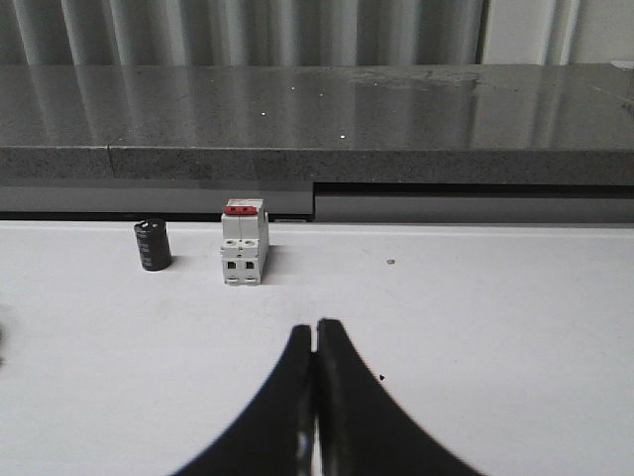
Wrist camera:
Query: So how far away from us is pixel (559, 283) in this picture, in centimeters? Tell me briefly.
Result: Along the camera's viewing axis, pixel (559, 283) is 46.9 cm out.
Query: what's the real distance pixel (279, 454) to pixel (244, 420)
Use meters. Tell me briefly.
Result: The vector from pixel (279, 454) to pixel (244, 420) has a length of 0.011 m.
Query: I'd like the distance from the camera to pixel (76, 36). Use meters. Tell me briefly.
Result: From the viewpoint of this photo, pixel (76, 36) is 1.008 m away.
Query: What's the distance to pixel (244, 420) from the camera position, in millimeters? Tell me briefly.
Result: The range from the camera to pixel (244, 420) is 74 mm.
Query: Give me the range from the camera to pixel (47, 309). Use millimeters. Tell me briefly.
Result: Pixel (47, 309) has a depth from the camera of 442 mm.
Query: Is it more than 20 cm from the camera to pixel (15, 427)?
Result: Yes
